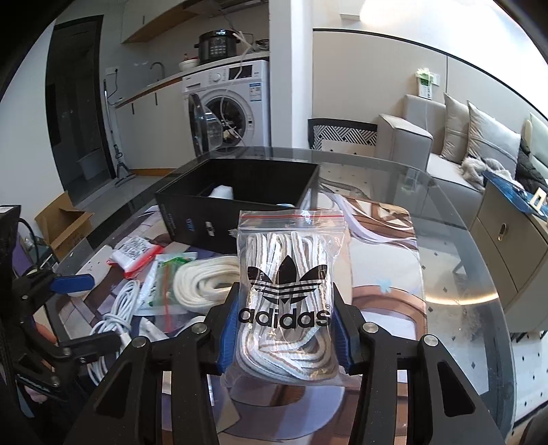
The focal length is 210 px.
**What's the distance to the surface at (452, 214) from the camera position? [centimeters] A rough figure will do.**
30cm

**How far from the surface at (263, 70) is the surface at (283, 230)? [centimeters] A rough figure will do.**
116cm

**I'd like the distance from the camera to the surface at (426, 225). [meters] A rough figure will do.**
0.28m

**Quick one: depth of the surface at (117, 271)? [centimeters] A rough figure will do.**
21cm

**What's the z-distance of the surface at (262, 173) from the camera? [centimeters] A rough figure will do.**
28cm

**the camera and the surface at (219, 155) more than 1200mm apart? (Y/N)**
N

